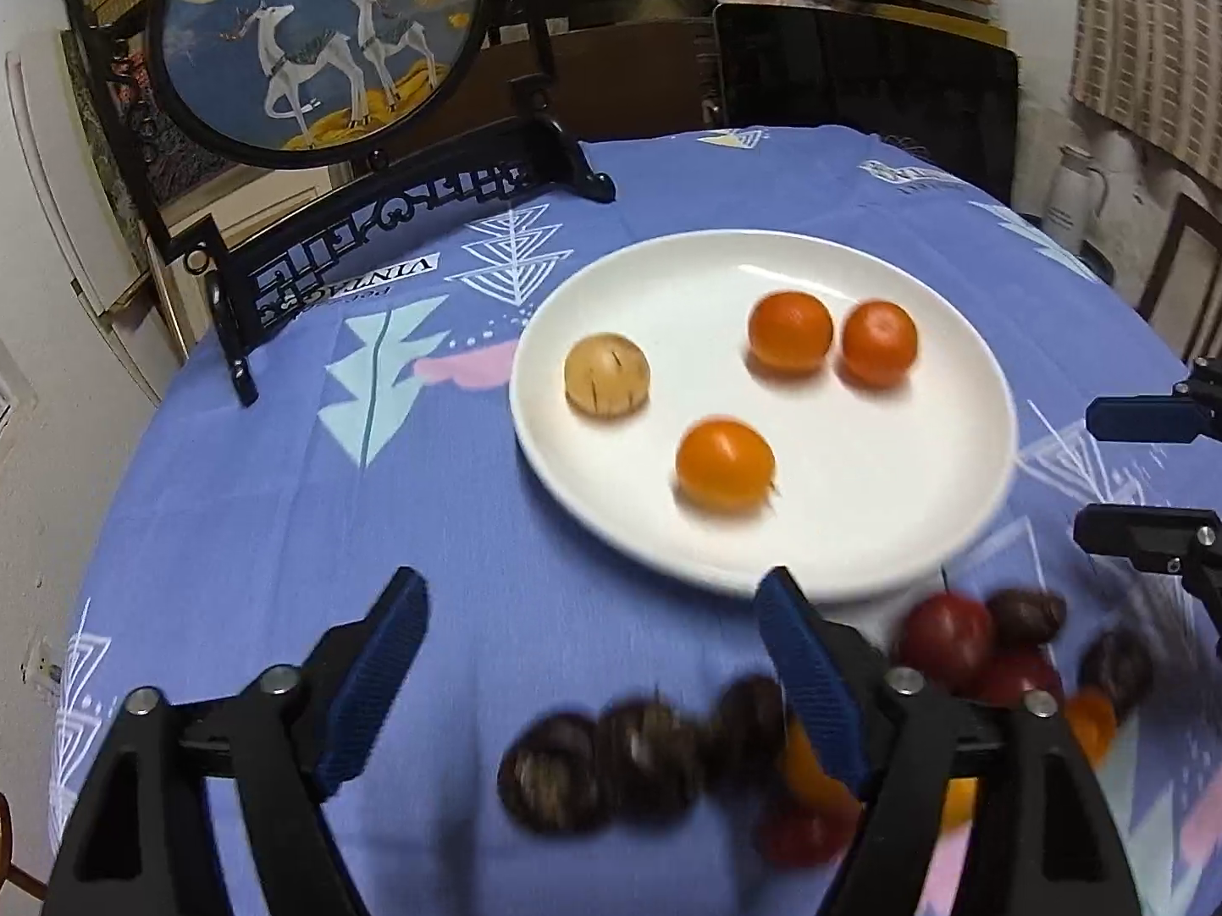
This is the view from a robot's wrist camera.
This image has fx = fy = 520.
**The pale yellow-brown round fruit at pixel (605, 368) — how wide is it in reality? Tell me briefly.**
Somewhere near 4 centimetres.

**Distance, the red cherry tomato at pixel (948, 631) to the white plate at pixel (887, 482)? Tell me briefly.**
Around 9 centimetres, point to point.

**what depth is the red cherry tomato at pixel (948, 631) at
Tell me briefly.**
Roughly 13 centimetres from the viewpoint.

